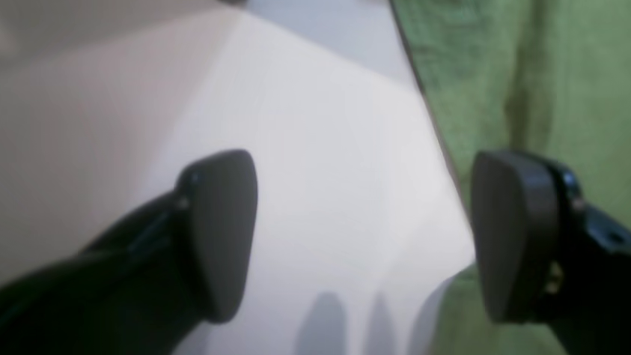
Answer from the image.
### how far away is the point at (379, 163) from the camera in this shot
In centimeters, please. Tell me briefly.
I'd say 26.6 cm.

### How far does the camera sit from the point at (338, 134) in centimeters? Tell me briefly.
The depth is 27.6 cm.

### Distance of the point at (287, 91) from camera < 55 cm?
Yes

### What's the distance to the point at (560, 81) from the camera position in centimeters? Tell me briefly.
Approximately 26.2 cm.

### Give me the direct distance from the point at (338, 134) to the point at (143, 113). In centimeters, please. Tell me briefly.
About 13.8 cm.

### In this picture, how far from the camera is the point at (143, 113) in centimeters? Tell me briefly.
The camera is 30.5 cm from the point at (143, 113).

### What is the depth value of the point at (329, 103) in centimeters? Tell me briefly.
That's 28.3 cm.

